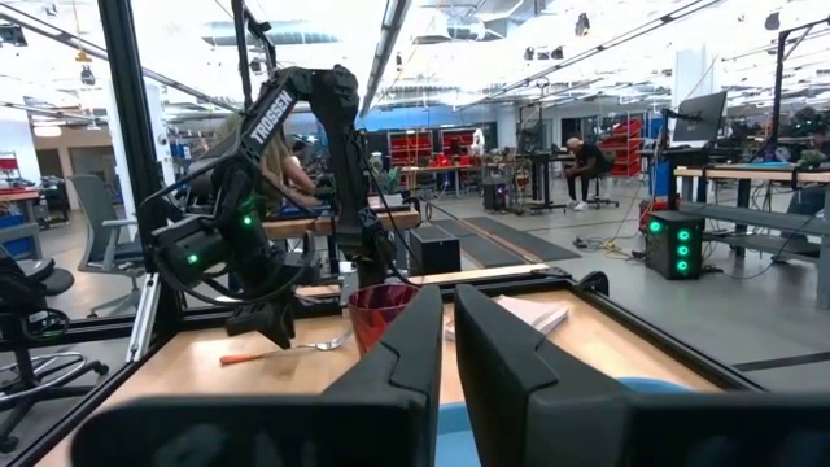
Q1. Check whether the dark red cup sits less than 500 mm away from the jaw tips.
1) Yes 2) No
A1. 1)

